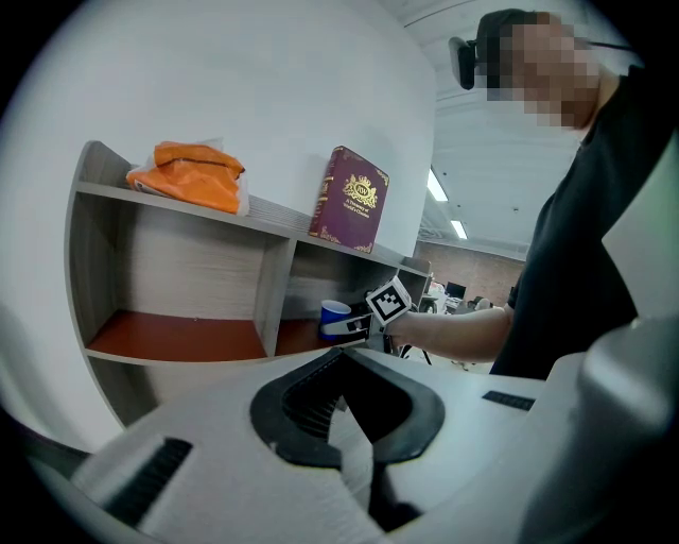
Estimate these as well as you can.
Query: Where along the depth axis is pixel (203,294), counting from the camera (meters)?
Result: I'd say 0.262 meters.
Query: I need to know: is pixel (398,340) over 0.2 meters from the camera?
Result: yes
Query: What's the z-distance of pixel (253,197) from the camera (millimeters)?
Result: Somewhere near 277 millimeters.
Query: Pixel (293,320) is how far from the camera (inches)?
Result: About 16.0 inches from the camera.
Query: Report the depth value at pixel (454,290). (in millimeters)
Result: 3849 millimeters from the camera.
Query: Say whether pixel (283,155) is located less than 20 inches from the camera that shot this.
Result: yes
